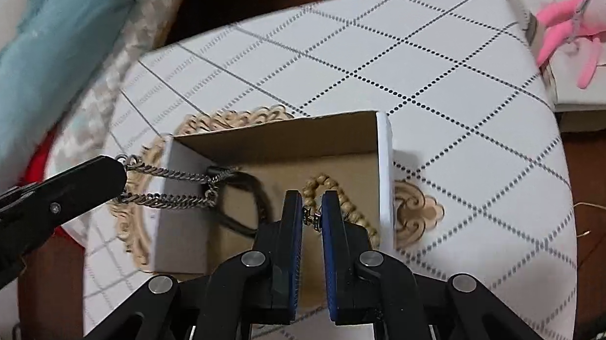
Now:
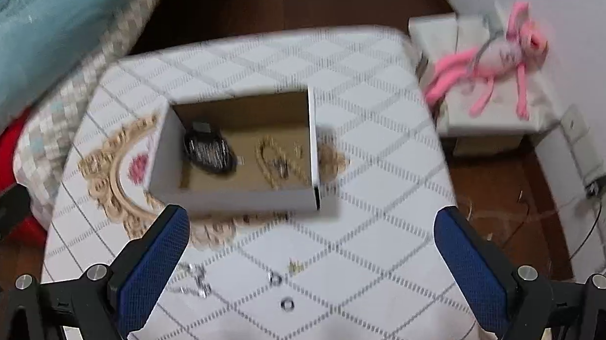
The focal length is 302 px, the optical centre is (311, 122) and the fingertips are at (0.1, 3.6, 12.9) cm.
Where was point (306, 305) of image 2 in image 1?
out of view
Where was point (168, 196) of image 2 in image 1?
[184, 266]
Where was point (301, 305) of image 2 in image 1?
out of view
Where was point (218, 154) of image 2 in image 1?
[252, 204]
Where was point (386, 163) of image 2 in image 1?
[495, 214]
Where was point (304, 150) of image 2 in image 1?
[374, 195]
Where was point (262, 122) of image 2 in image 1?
[312, 152]
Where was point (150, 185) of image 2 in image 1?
[156, 258]
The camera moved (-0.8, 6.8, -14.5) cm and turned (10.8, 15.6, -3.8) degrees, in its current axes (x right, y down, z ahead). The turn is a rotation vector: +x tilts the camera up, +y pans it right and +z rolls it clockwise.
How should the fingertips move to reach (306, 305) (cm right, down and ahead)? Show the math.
Same point in image 1: out of view, so can't triangulate
Depth: about 26.4 cm
Right of the camera: about -0.5 cm
Down from the camera: about 18.5 cm
Offset = (right, down, depth) - fingertips = (-0.5, 18.5, 26.4) - (0.1, 3.6, 12.9) = (-0.6, 14.9, 13.5) cm
Between the fingers? no
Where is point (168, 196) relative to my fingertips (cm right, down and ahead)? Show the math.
Same point in image 1: (184, 266)
Lens distortion: too large to triangulate
Depth: about 28.0 cm
Right of the camera: about -14.8 cm
Down from the camera: about 7.6 cm
Offset = (right, down, depth) - fingertips = (-14.8, 7.6, 28.0) - (0.1, 3.6, 12.9) = (-14.9, 4.0, 15.1) cm
Between the fingers? no
